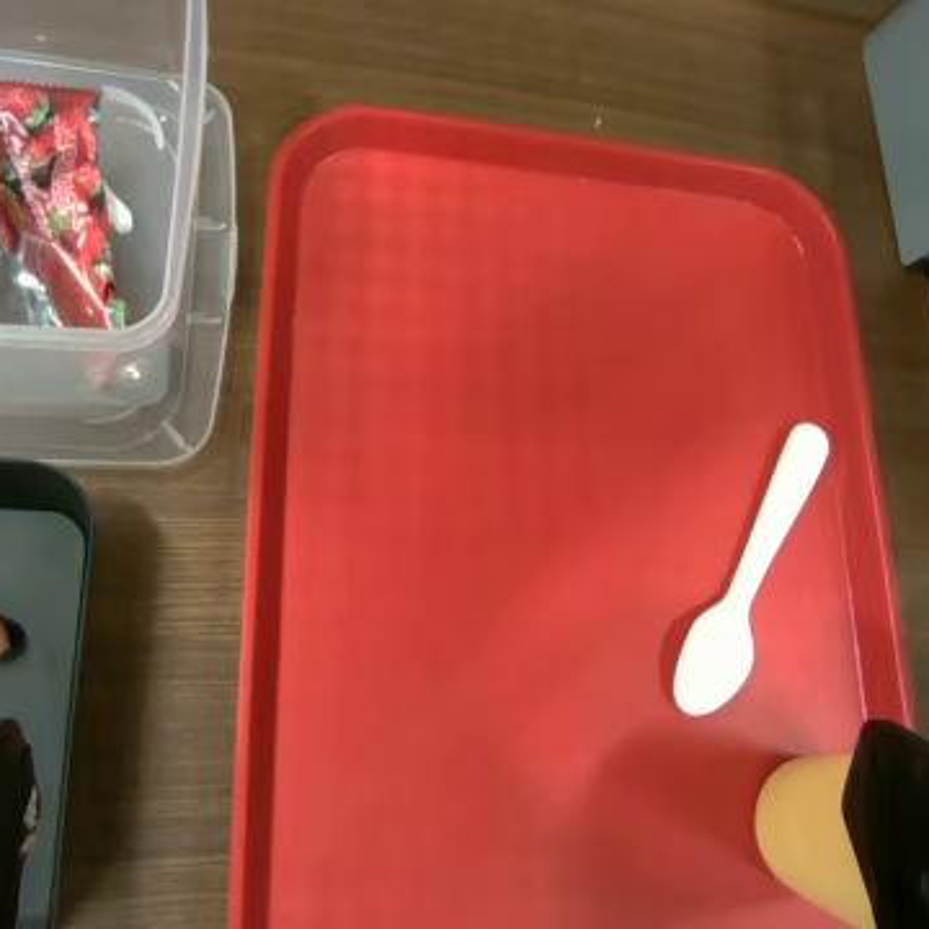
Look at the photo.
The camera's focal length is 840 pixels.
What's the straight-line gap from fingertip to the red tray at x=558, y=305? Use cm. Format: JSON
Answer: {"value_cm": 33.8}
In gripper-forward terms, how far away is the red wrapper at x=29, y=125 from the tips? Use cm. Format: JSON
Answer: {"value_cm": 28.7}
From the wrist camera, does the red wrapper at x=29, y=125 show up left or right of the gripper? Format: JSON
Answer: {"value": "left"}
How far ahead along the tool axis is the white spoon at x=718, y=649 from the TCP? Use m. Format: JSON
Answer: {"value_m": 0.231}
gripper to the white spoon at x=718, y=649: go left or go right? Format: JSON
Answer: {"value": "right"}
